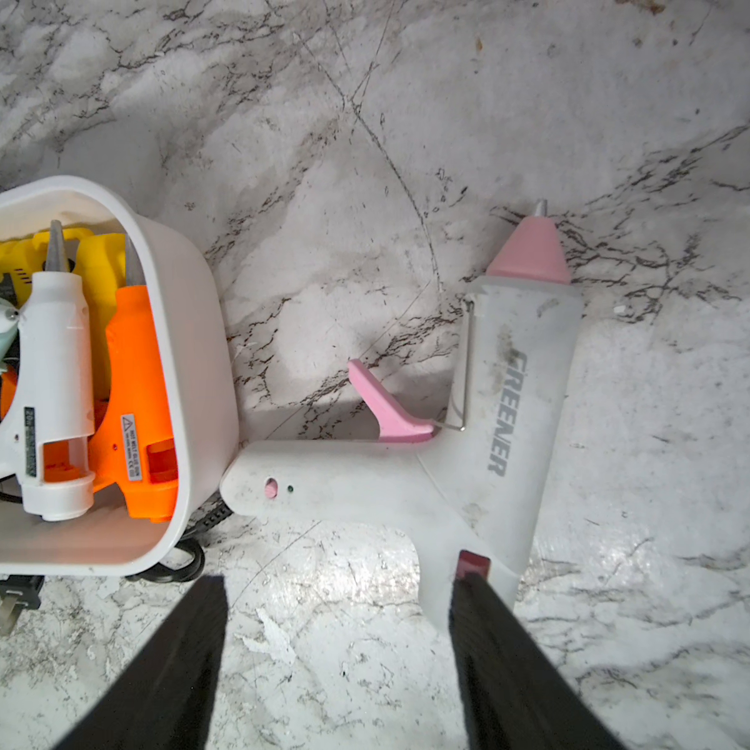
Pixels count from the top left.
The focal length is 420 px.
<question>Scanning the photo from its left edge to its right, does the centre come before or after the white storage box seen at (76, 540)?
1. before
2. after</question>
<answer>2</answer>
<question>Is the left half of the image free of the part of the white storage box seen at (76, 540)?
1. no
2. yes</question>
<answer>1</answer>
